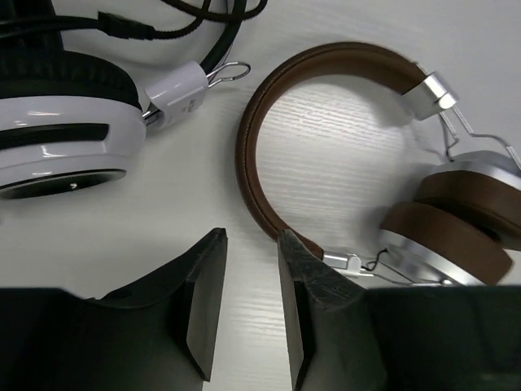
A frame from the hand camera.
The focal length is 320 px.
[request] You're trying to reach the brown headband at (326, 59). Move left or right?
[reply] right
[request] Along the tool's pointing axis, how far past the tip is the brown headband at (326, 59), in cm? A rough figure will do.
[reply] about 12 centimetres
